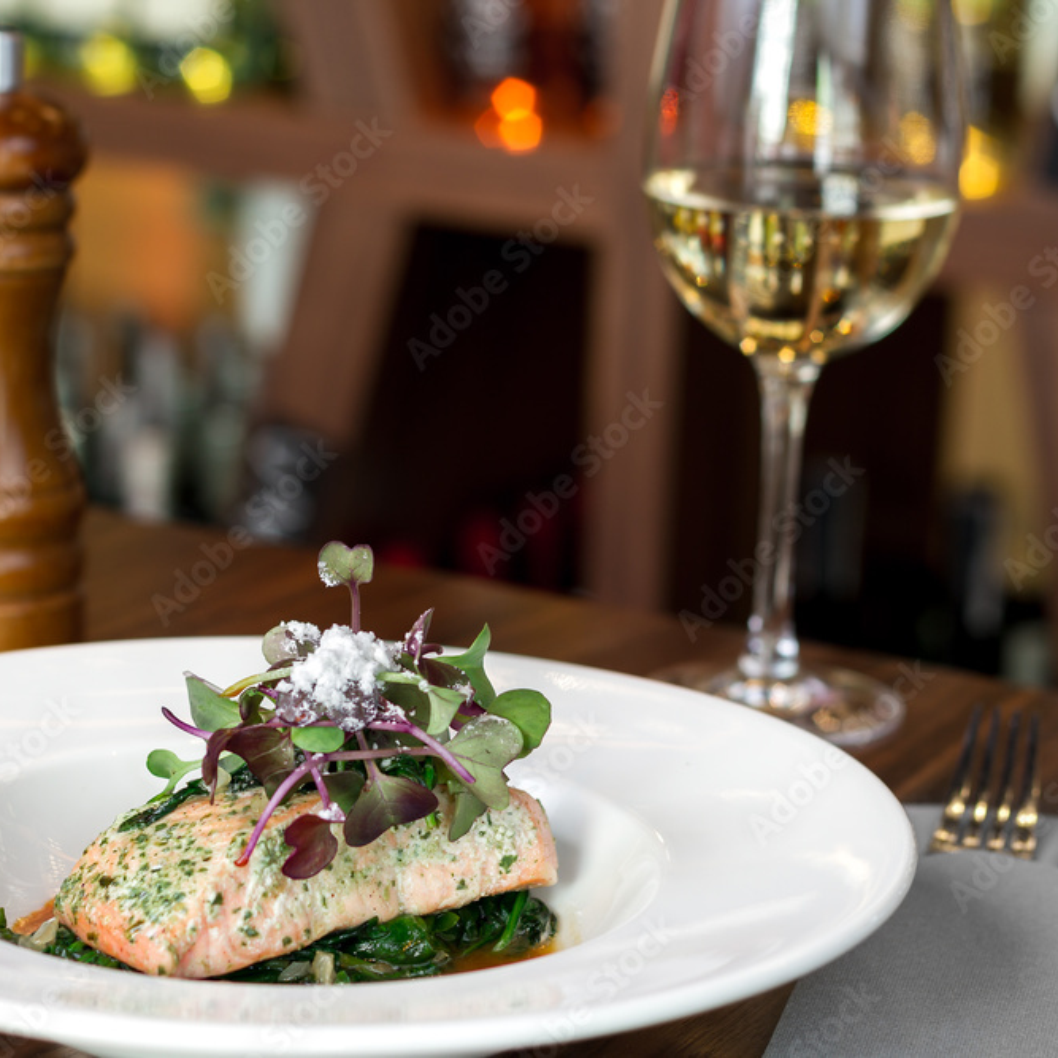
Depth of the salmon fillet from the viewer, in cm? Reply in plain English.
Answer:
The range from the camera to the salmon fillet is 62.6 cm.
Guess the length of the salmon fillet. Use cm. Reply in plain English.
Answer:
At its longest, the salmon fillet measures roughly 11.6 cm.
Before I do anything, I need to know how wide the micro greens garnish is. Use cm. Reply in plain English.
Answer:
The real-world width of the micro greens garnish is close to 9.3 cm.
